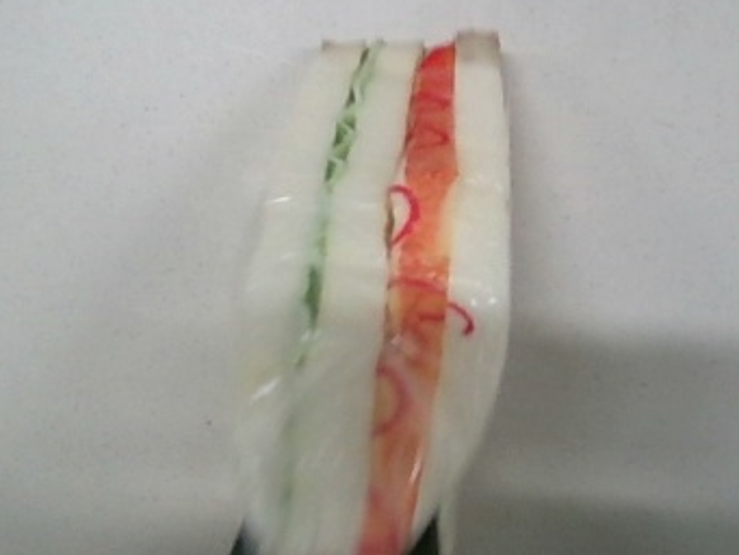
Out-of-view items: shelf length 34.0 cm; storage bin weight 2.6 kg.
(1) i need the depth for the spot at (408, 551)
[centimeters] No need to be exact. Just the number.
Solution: 13
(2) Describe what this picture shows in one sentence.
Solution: A wrapped sandwich with layers of white bread and green and orange-red fillings is seen against a plain pale surface, with dark tips at the bottom edge.
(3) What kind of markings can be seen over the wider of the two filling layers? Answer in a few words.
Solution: Thin, curly red lines
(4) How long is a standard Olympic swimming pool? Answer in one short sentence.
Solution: A standard Olympic swimming pool is 50 metres long.
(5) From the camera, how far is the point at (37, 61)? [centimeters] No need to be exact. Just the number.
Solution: 23
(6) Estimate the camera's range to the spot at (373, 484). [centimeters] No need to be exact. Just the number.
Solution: 13
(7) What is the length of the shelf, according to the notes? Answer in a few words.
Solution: 34.0 cm
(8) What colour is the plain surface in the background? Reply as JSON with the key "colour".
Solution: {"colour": "light grey"}
